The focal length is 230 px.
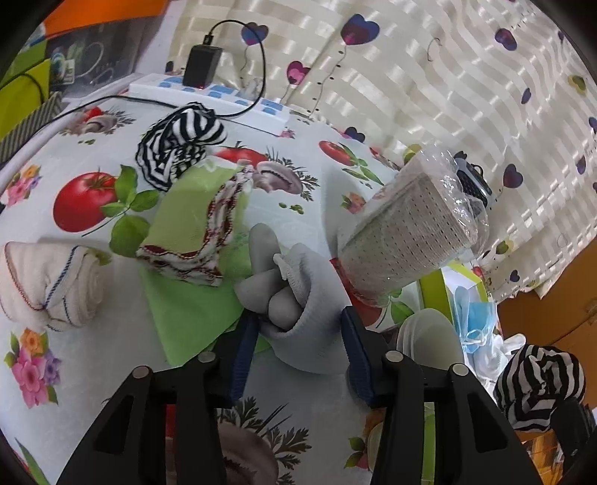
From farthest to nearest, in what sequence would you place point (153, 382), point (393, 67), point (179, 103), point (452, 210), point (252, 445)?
1. point (393, 67)
2. point (179, 103)
3. point (452, 210)
4. point (252, 445)
5. point (153, 382)

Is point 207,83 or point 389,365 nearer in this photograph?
point 389,365

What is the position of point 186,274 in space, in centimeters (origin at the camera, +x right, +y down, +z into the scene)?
(-6.4, 1.2, 12.0)

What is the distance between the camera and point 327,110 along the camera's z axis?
1.257 feet

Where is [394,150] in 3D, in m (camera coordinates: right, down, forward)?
(0.213, -0.226, 0.440)

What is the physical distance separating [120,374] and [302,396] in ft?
0.367

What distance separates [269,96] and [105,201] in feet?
1.191

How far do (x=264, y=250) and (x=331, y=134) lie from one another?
0.362m

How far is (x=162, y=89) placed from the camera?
219 mm

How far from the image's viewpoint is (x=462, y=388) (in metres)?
0.052

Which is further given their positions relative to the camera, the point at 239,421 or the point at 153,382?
the point at 239,421

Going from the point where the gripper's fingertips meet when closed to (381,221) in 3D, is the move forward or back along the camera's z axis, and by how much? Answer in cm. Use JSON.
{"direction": "forward", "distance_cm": 3.1}

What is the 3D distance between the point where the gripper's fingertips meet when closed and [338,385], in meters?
0.065

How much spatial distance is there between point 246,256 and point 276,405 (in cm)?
10.0

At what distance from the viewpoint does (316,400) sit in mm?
127

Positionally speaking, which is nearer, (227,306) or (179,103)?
(227,306)

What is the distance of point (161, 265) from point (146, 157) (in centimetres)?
10.3

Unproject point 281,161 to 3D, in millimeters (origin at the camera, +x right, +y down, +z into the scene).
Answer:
(-20, -110, 259)

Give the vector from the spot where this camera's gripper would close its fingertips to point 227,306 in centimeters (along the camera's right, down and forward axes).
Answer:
(-4.3, -0.2, 0.3)

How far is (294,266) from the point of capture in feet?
0.369

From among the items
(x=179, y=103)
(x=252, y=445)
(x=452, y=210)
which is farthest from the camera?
(x=179, y=103)

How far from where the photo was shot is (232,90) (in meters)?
0.281

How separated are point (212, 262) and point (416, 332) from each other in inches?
4.72

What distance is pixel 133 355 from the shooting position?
95mm

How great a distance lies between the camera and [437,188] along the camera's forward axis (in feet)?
0.411

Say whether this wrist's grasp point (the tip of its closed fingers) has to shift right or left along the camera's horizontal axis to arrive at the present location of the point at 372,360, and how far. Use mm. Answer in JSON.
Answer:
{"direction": "right", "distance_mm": 28}

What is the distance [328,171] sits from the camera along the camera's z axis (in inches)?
11.60
